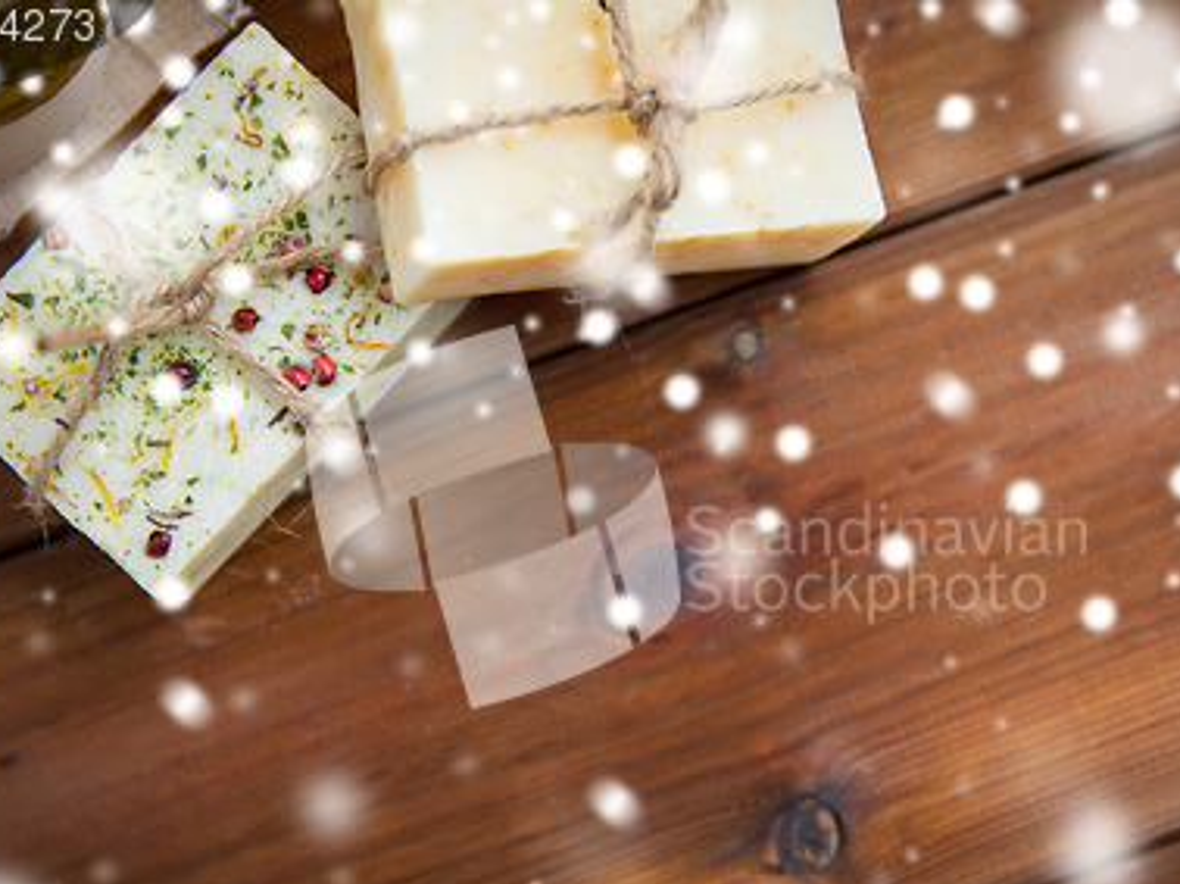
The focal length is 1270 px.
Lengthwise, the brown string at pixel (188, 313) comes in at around 80 mm.
